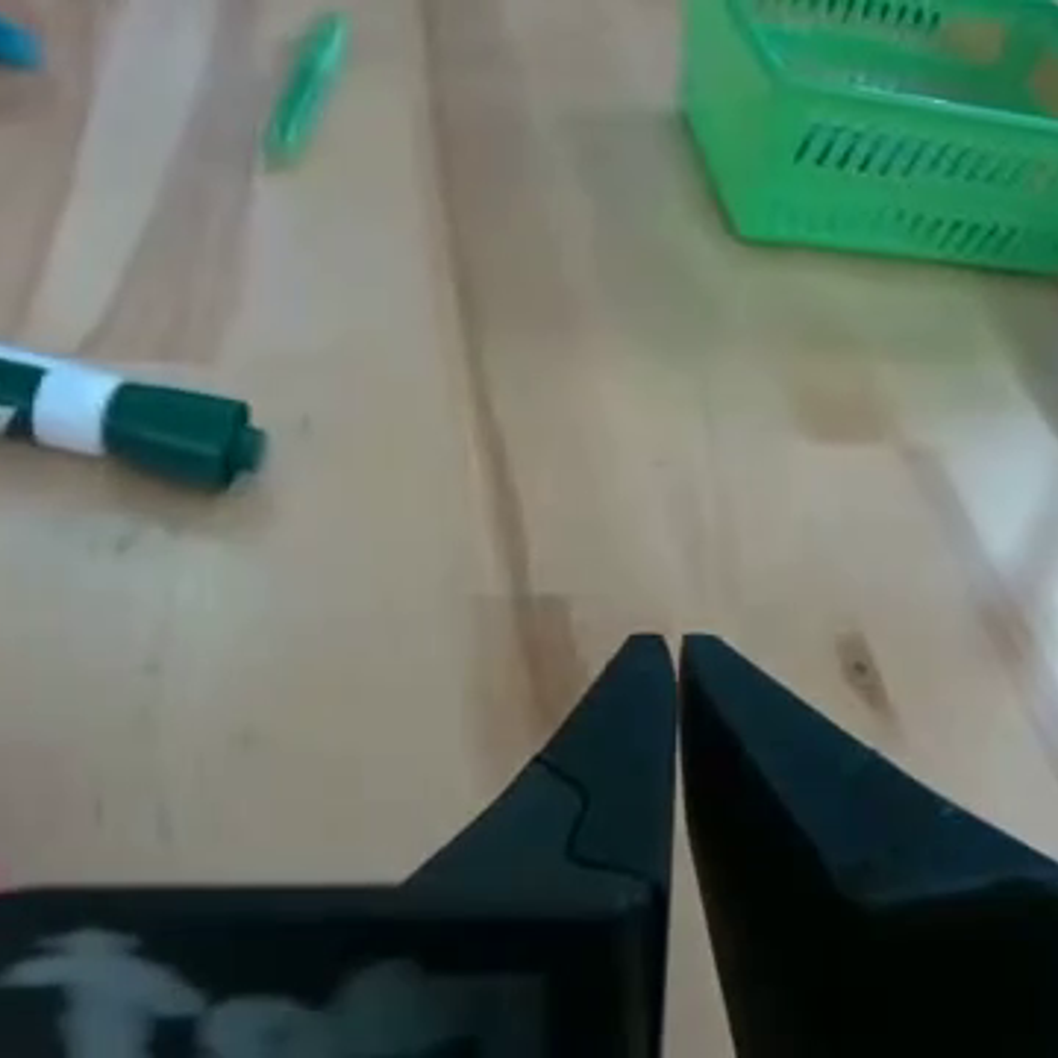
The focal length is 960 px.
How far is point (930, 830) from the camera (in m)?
0.064
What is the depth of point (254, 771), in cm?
15.7
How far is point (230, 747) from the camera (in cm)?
15.8
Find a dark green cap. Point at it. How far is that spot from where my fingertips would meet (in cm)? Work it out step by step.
Where the fingertips would meet: pixel (693, 683), depth: about 10.9 cm
Dark green cap: pixel (183, 436), depth: about 18.1 cm
Ahead = object depth - fingertip depth = 18.1 - 10.9 = 7.2 cm
Right of the fingertips: about -8.9 cm
Down from the fingertips: about -3.4 cm
Straight-line distance = sqrt(ahead^2 + right^2 + down^2) = sqrt(7.2^2 + (-8.9)^2 + (-3.4)^2) = 11.9 cm
